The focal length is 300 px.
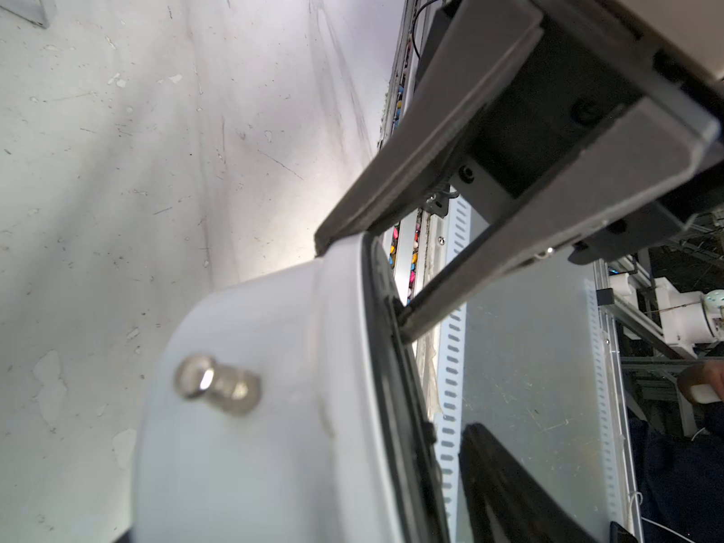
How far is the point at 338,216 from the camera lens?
0.082 meters

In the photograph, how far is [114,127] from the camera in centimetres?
19.9

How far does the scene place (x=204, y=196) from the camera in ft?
0.730

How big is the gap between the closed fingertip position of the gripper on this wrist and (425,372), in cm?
22.7

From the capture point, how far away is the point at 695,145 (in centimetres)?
7.1

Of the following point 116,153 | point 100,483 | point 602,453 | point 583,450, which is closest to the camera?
point 100,483

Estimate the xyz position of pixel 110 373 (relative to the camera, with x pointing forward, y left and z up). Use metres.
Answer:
(0.174, 0.143, -0.054)

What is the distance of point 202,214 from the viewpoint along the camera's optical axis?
219 millimetres

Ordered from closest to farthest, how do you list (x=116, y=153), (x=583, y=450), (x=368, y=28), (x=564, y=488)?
(x=116, y=153), (x=368, y=28), (x=564, y=488), (x=583, y=450)

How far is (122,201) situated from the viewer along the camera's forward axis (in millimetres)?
193

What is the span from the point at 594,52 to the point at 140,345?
240mm

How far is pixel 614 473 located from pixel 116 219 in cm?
72.3

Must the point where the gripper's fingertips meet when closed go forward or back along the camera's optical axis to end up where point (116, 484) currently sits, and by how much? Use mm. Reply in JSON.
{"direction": "forward", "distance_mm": 70}

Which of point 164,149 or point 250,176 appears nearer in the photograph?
point 164,149

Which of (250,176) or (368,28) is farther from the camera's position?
(368,28)

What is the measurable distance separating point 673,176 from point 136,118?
27.5cm

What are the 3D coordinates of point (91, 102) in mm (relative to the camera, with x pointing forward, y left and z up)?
(194, 174, 102)

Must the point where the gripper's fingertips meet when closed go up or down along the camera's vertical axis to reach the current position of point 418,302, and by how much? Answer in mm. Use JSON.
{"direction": "up", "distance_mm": 42}

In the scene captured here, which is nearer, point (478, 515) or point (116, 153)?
point (478, 515)

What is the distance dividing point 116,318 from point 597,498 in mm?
623

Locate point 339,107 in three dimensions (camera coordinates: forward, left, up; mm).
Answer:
(317, 24, 160)

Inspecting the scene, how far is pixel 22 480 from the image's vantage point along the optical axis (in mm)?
148

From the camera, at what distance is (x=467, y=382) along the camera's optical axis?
341 millimetres

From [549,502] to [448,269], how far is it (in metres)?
0.052

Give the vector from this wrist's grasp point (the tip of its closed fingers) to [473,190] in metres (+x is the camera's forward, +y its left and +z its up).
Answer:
(0.035, -0.048, 0.082)

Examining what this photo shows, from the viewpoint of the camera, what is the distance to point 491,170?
122 millimetres
